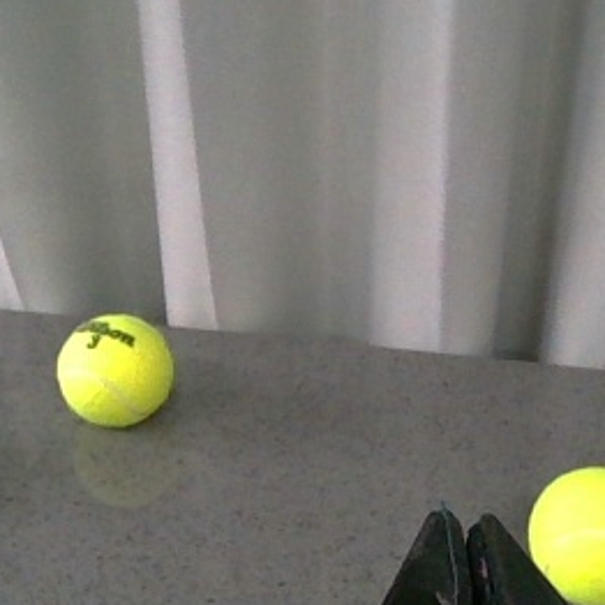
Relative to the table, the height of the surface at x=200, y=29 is 22.7cm.
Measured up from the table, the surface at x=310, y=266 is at 4.5cm.
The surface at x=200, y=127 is 16.6cm above the table.
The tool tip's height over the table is 28.0cm.
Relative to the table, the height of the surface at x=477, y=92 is 19.7cm.
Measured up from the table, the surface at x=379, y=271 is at 5.4cm.
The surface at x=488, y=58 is 21.8cm above the table.
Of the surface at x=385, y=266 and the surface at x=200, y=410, the surface at x=200, y=410 is lower.
